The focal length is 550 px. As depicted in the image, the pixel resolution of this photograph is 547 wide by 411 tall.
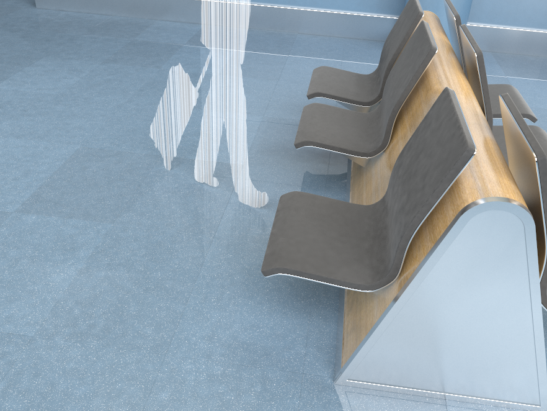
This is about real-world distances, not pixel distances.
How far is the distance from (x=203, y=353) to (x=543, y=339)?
113 cm

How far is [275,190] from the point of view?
9.79 ft

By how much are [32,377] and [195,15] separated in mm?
4687

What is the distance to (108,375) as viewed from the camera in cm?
188

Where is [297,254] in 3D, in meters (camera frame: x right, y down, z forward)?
(0.08, 0.16, 1.83)

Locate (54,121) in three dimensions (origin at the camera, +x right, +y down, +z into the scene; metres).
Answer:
(-1.41, -0.53, 3.58)

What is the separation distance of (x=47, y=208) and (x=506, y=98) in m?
2.13

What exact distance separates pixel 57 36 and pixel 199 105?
2083mm

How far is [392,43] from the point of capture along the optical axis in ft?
10.3

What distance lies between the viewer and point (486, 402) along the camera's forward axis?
183cm

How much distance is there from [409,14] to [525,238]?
1.93 m

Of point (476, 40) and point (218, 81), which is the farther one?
point (476, 40)

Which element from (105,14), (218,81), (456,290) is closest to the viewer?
(456,290)

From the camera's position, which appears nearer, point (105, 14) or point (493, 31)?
point (493, 31)

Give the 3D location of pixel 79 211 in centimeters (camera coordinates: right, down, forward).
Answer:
(-95, 3, 272)

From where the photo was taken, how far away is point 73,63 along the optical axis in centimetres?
455

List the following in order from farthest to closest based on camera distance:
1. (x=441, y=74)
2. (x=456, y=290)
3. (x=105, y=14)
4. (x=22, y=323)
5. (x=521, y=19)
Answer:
(x=105, y=14) → (x=521, y=19) → (x=441, y=74) → (x=22, y=323) → (x=456, y=290)

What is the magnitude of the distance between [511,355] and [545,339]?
1.66 ft

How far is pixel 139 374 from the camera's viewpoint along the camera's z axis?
189cm

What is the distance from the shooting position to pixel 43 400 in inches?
70.4

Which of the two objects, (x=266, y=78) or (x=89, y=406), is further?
(x=266, y=78)

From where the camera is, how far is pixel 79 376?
1.87m

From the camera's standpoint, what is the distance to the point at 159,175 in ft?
10.0
